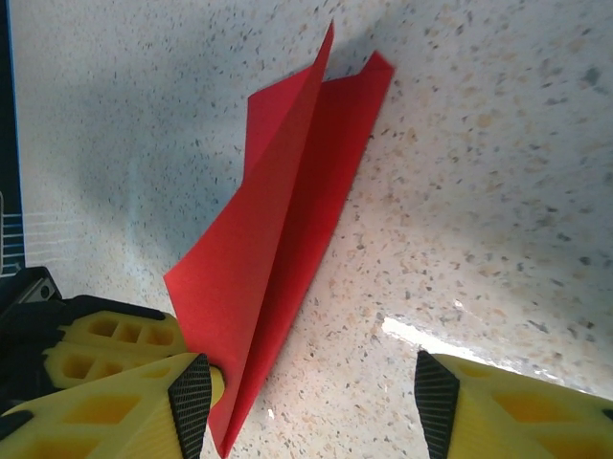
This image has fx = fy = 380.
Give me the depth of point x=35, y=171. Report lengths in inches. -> 20.3 inches.
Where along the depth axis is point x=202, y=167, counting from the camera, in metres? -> 0.222 metres.
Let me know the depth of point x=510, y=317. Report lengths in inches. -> 4.4 inches.
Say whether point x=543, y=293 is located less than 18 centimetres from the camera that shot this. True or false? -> True.
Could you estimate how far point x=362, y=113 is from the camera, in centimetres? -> 14.1 centimetres.
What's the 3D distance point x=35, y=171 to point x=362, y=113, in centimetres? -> 54.8 centimetres.
